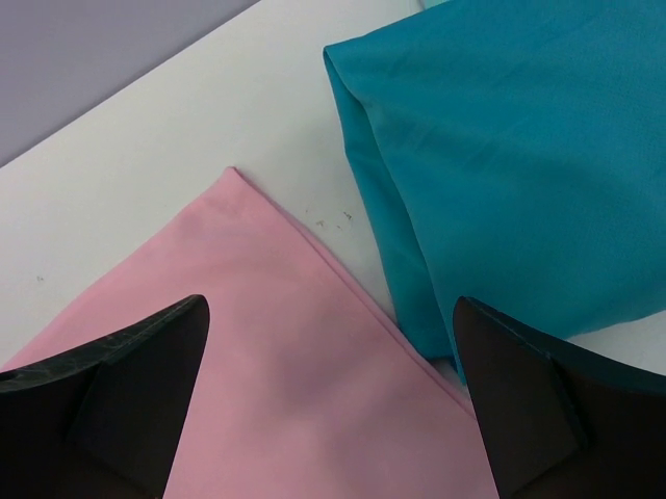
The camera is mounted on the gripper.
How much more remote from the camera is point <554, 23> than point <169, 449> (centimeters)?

roughly 7.2 cm

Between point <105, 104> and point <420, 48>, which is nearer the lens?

point <420, 48>

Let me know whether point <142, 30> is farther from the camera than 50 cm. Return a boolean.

false

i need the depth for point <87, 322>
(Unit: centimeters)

roughly 23.9 cm

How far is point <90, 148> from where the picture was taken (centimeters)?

roughly 27.2 cm

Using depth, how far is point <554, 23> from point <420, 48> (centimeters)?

roughly 6.1 cm

